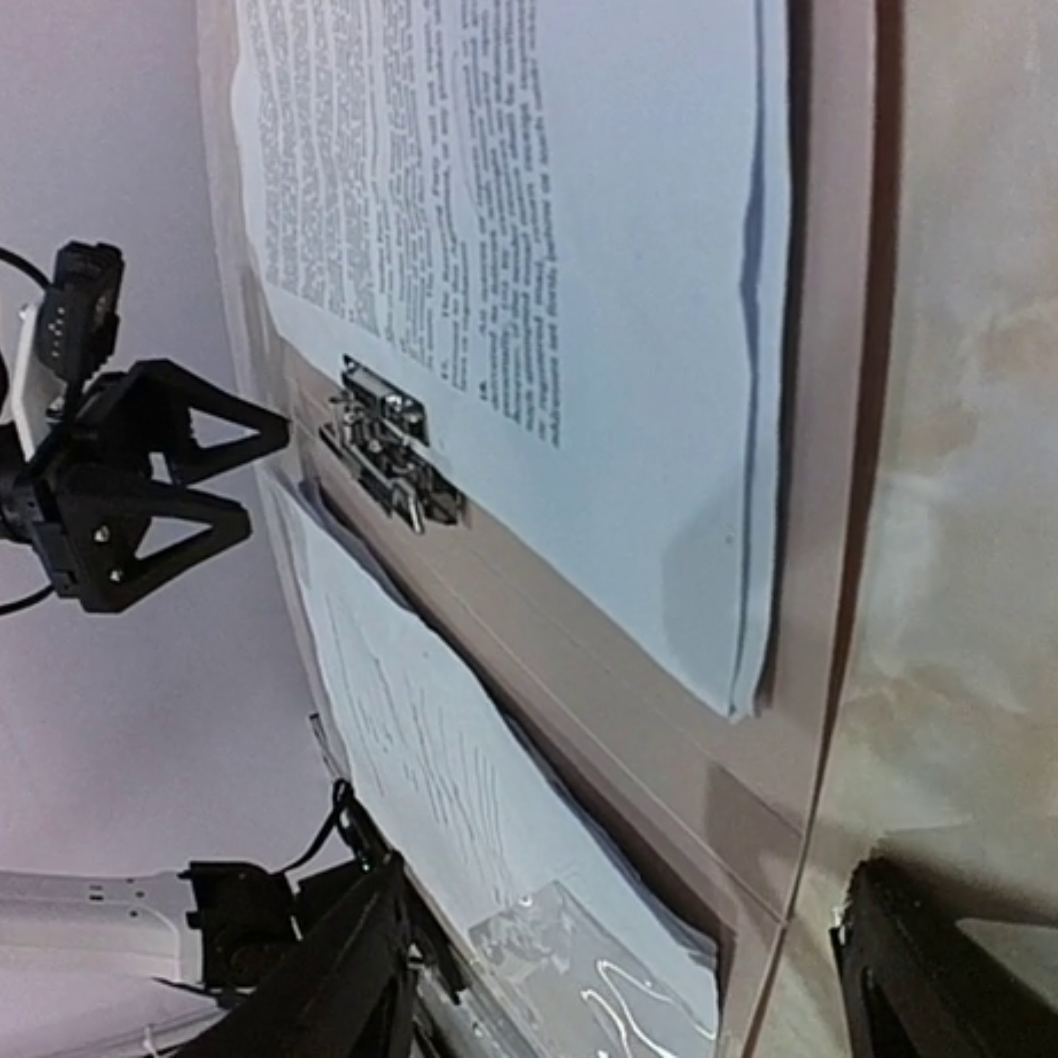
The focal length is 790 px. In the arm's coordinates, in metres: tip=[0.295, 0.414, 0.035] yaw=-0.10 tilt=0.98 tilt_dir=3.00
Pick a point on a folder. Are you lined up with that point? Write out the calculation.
Folder: pixel (822, 714)
Spot straight below the gripper: (783, 819)
Offset right in the picture ≈ 0.004 m
Offset up in the picture ≈ 0.022 m
Picture right, in the arm's axes = (cos(yaw), sin(yaw)) = (cos(-0.10), sin(-0.10)) = (0.995, -0.100)
Picture up, in the arm's axes = (-sin(yaw), cos(yaw)) = (0.100, 0.995)
Move = offset right × picture right + offset up × picture up = 0.004 × (0.995, -0.100) + 0.022 × (0.100, 0.995) = (0.006, 0.021) m
New position = tip + move = (0.295, 0.414) + (0.006, 0.021) = (0.301, 0.435) m
Length of the move = √(0.006² + 0.021²) = 0.022 m
Lined up (within 0.02 m)? 0.022 ≥ 0.02, so no
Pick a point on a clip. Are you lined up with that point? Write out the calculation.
Clip: pixel (386, 450)
Spot straight below the gripper: (783, 819)
Offset right in the picture ≈ -0.155 m
Offset up in the picture ≈ 0.017 m
Picture right, in the arm's axes = (cos(yaw), sin(yaw)) = (cos(-0.10), sin(-0.10)) = (0.995, -0.100)
Picture up, in the arm's axes = (-sin(yaw), cos(yaw)) = (0.100, 0.995)
Move = offset right × picture right + offset up × picture up = -0.155 × (0.995, -0.100) + 0.017 × (0.100, 0.995) = (-0.153, 0.032) m
New position = tip + move = (0.295, 0.414) + (-0.153, 0.032) = (0.142, 0.446) m
Length of the move = √((-0.153)² + 0.032²) = 0.156 m
Lined up (within 0.02 m)? 0.156 ≥ 0.02, so no
